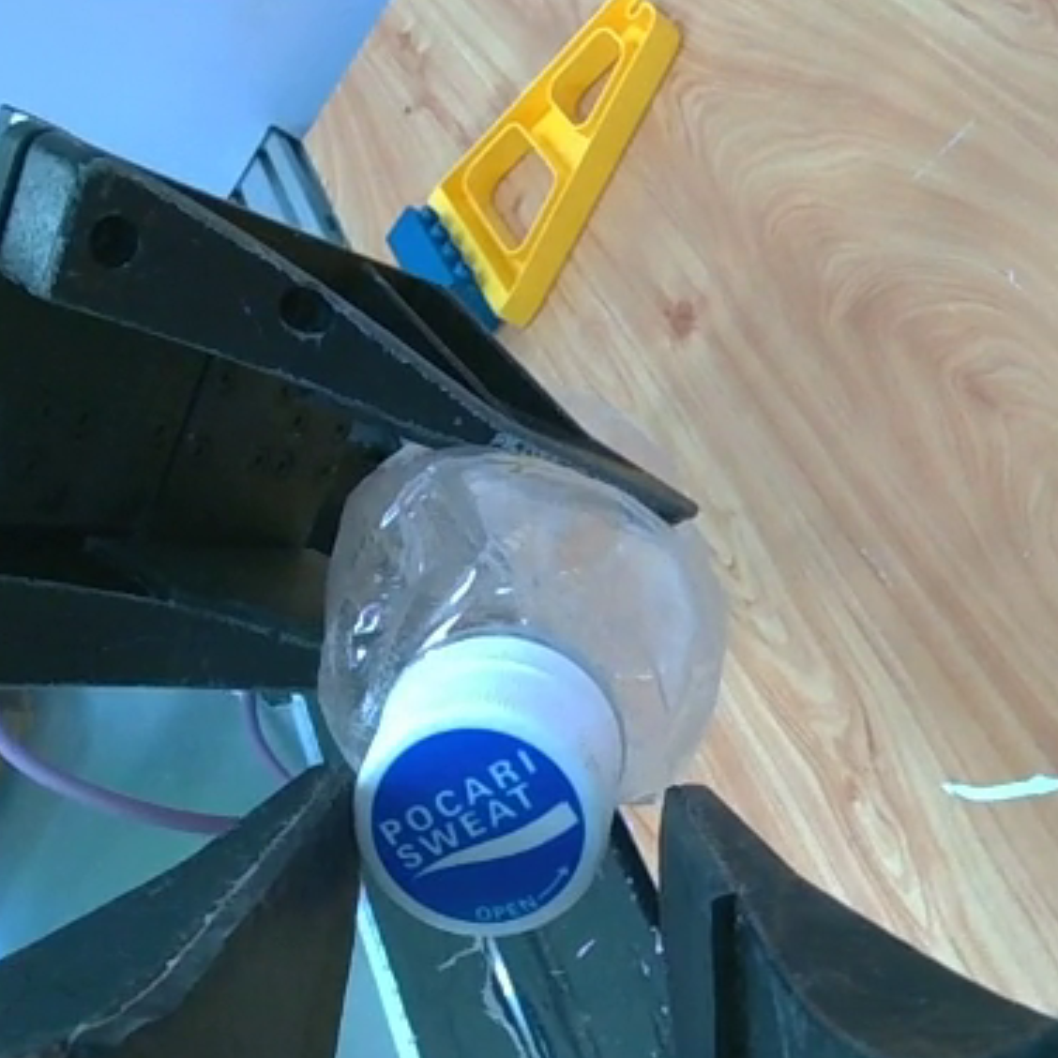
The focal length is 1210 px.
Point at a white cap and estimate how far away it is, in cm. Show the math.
Pixel: (493, 752)
Edge pixels: (438, 923), (545, 644)
Size in the image = √((545 − 438)² + (923 − 644)²) = 299 px
Real size ≈ 3.5 cm
Distance = focal length × real size / size in the image = 1210 × 3.5 / 299 = 14.2 cm
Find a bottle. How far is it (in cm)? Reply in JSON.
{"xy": [519, 676], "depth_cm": 14.2}
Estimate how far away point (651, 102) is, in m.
0.469
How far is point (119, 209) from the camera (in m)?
0.170
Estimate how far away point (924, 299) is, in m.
0.358
